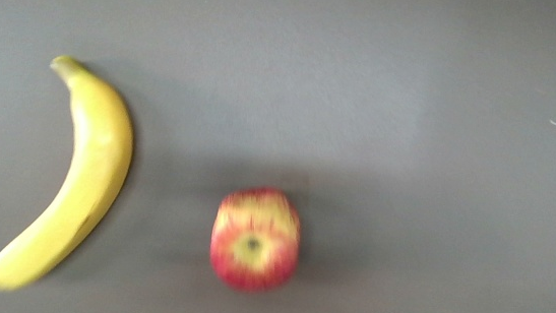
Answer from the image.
To retreat from the banana, should a gripper at the image's centre head right or left in the picture? Return JSON.
Answer:
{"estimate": "right"}
If the picture loses rows of pixels from its bottom, does the banana outlast the apple? Return JSON.
Answer:
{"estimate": "yes"}
If the apple were stacked directly on top of the banana, which way would the apple have to shift sideways in the image: right or left? Return JSON.
Answer:
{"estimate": "left"}
